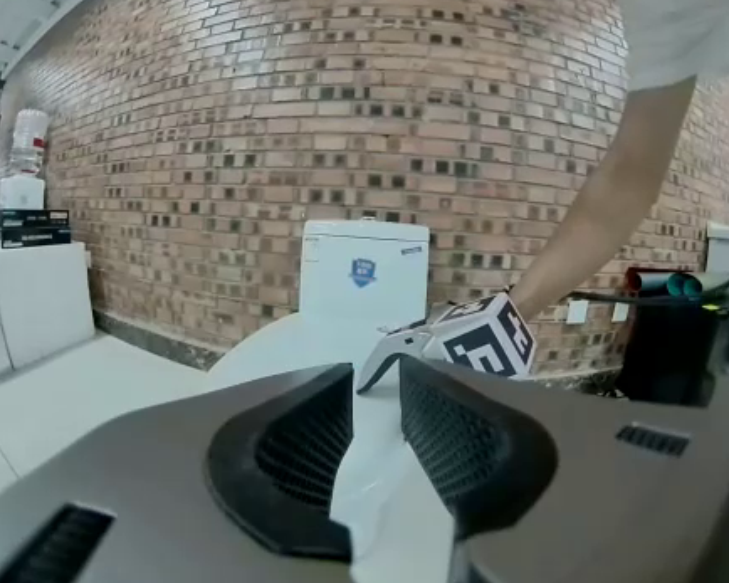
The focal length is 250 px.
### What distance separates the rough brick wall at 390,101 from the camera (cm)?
~68.4 centimetres.

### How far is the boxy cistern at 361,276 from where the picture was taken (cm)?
~64.9 centimetres.

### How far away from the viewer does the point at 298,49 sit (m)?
~0.649 metres.

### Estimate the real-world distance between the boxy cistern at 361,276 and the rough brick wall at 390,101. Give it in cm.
~59.3 centimetres.

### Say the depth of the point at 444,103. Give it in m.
~0.667 metres.

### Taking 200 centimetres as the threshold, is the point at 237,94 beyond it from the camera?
Nope.

